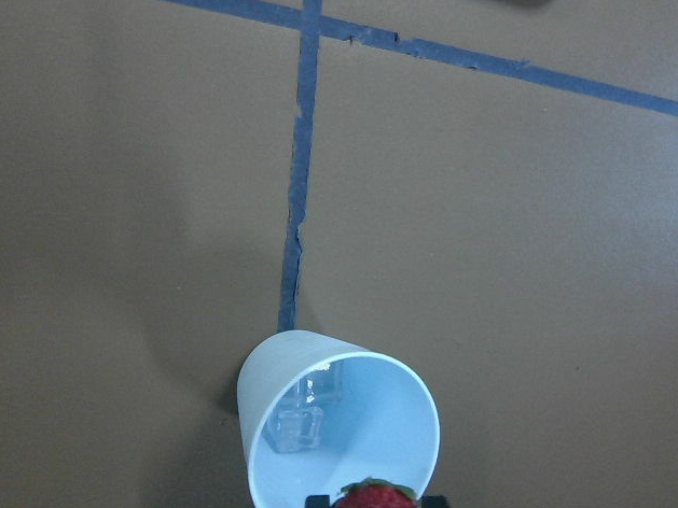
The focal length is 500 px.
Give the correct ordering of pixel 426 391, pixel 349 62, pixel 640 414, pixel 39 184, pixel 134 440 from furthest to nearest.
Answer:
pixel 640 414
pixel 349 62
pixel 134 440
pixel 39 184
pixel 426 391

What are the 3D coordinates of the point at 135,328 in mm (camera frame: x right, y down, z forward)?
(-94, 35, 232)

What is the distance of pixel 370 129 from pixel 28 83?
0.514 ft

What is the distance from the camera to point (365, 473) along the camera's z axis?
217 mm

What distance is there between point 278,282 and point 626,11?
285 millimetres

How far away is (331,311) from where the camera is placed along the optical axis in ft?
0.87

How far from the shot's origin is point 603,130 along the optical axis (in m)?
0.32

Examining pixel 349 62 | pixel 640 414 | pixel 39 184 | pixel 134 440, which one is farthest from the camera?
pixel 640 414

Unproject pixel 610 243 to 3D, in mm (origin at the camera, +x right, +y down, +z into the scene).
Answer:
(182, -7, 335)

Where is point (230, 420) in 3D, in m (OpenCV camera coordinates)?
(-0.055, 0.083, 0.251)

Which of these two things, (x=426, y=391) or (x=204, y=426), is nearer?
(x=426, y=391)

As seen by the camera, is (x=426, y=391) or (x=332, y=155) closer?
(x=426, y=391)

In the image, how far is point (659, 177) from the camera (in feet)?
1.13

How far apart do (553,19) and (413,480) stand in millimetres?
273

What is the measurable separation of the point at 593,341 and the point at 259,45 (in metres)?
0.28

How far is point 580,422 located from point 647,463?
0.08 metres

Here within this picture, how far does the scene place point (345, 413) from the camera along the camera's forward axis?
24.9 centimetres

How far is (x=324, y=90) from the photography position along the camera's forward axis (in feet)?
0.84

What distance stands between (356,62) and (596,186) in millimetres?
180

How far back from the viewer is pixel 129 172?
22.6 cm

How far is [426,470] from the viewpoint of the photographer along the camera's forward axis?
0.647ft

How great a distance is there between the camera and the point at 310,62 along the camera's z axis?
0.25 metres

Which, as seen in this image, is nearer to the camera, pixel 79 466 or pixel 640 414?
pixel 79 466
